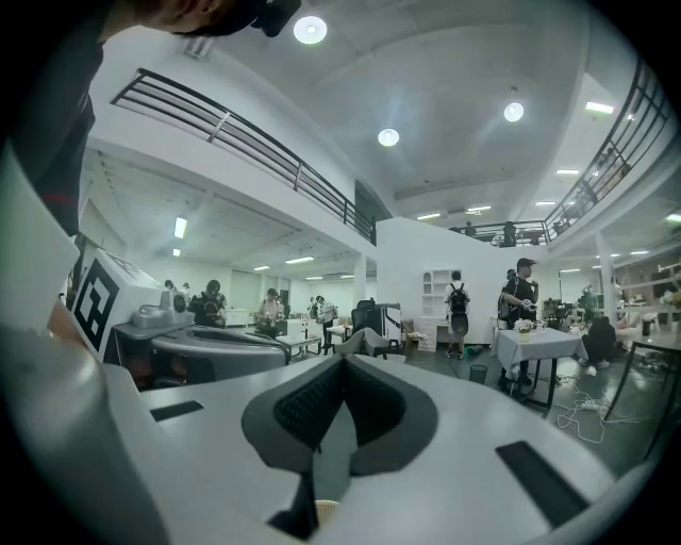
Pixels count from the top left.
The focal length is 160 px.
<question>What depth would a depth sensor at the camera report for the point at (332, 195)? Round it. Tell me briefly.</question>
<answer>It's 3.8 m away.</answer>
<question>Let me know the depth of the point at (361, 340). Round it. Tell me briefly.</question>
<answer>2.0 m from the camera.</answer>
<question>How far off is the point at (241, 217) from the point at (453, 232)? Round it. Tell me briefly.</question>
<answer>It comes to 5.6 m.</answer>
